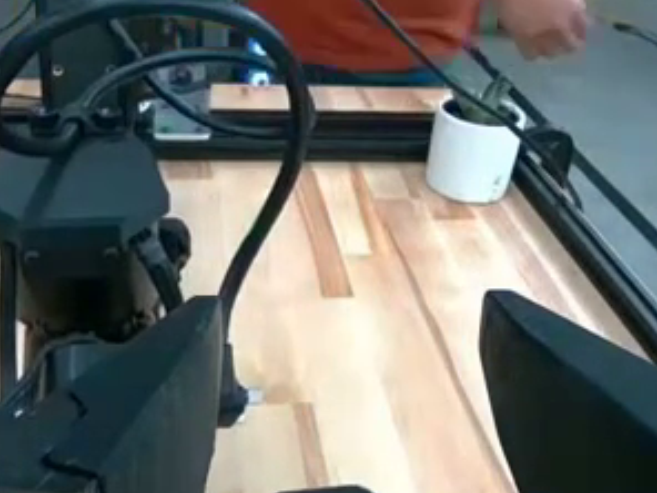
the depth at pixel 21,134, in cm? It's about 26.6 centimetres away.
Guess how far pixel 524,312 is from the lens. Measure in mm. 97 millimetres or so.
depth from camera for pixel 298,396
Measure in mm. Around 428 millimetres.
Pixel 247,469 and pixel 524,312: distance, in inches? Looks like 12.2 inches.
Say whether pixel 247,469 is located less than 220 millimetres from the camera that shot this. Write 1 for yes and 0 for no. 0
